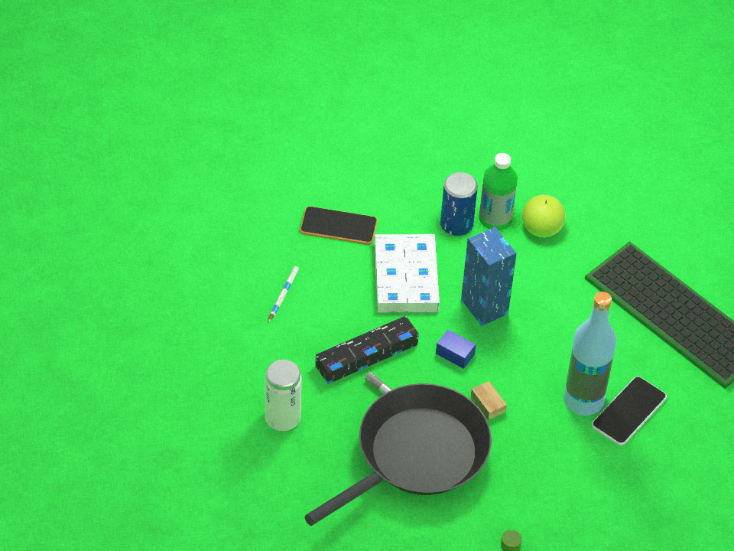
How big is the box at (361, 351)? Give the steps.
Actual size ≈ 20.1 cm
Edges: (319, 370), (414, 328)
Apparent size = sqrt((414 - 319)^2 + (370 - 328)^2) = 104 px
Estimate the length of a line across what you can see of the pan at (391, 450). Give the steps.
Actual size ≈ 18.4 cm
Edges: (378, 397), (401, 490)
Apparent size = sqrt((401 - 378)^2 + (490 - 397)^2) = 96 px
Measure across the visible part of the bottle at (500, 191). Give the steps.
Actual size ≈ 6.5 cm
Edges: (481, 189), (515, 193)
Apparent size = sqrt((515 - 481)^2 + (193 - 189)^2) = 34 px
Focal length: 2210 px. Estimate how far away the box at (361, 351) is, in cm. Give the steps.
Depth = focal length * actual size / apparent size = 2210 * 20.1 / 104 = 427.1 cm
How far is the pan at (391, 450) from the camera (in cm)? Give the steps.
Depth = focal length * actual size / apparent size = 2210 * 18.4 / 96 = 423.6 cm
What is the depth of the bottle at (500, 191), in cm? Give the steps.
Depth = focal length * actual size / apparent size = 2210 * 6.5 / 34 = 422.5 cm
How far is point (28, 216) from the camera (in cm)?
434.5
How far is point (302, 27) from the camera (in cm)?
470.2
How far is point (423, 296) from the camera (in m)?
4.217
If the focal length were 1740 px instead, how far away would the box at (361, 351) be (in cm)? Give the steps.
Depth = focal length * actual size / apparent size = 1740 * 20.1 / 104 = 336.3 cm
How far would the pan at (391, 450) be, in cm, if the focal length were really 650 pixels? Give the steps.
Depth = focal length * actual size / apparent size = 650 * 18.4 / 96 = 124.6 cm
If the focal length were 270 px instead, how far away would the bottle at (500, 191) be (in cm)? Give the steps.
Depth = focal length * actual size / apparent size = 270 * 6.5 / 34 = 51.6 cm
